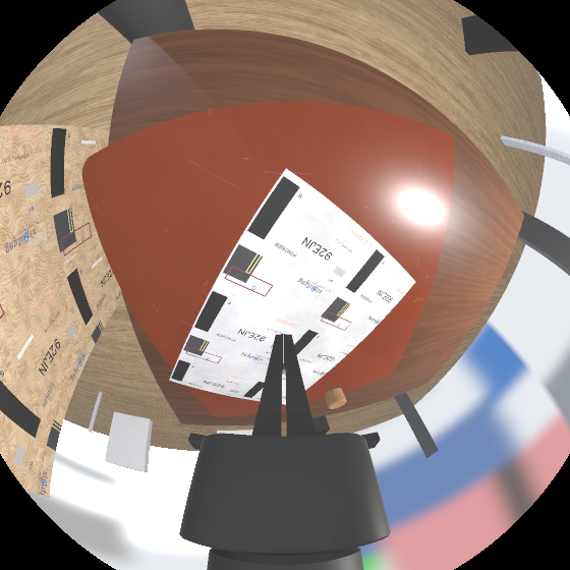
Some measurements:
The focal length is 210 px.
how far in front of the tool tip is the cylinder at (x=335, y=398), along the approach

Something like 7.5 cm.

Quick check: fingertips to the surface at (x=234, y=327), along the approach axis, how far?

Around 3.1 cm forward.

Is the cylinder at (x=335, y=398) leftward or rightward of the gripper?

Confirmed: right.

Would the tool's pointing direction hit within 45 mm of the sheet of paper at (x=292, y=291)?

Yes

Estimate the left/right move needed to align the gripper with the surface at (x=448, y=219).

Just about 20.4 cm to the right.

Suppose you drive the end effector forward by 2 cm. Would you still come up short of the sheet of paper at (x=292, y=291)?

Yes

